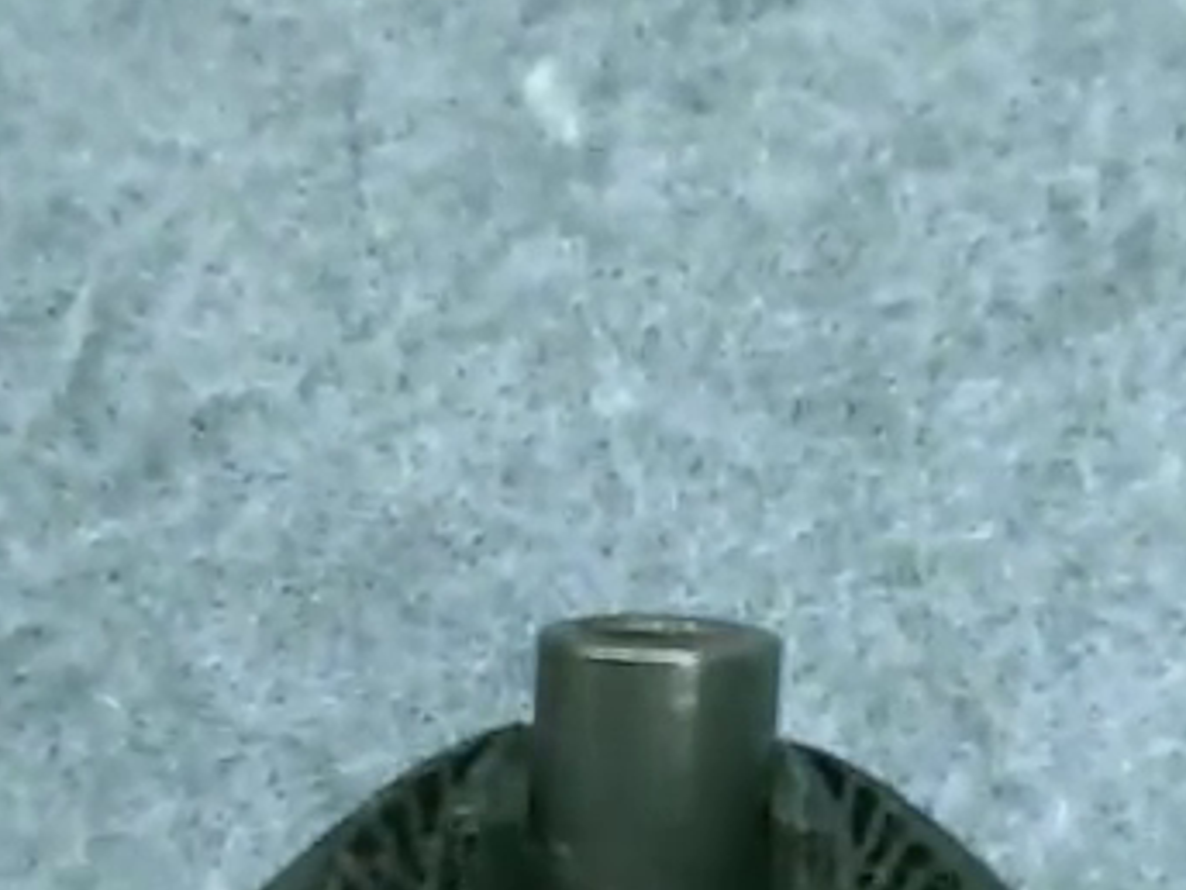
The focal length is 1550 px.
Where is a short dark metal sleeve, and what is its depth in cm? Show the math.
Position in the image: (656, 705)
Edges: (540, 871), (767, 880)
Apparent size = √((767 − 540)² + (880 − 871)²) = 227 px
Real size ≈ 1.7 cm
Depth = focal length × real size / apparent size = 1550 × 1.7 / 227 = 11.6 cm
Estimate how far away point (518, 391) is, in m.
0.160
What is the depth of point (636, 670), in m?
0.112
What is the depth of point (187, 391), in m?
0.164
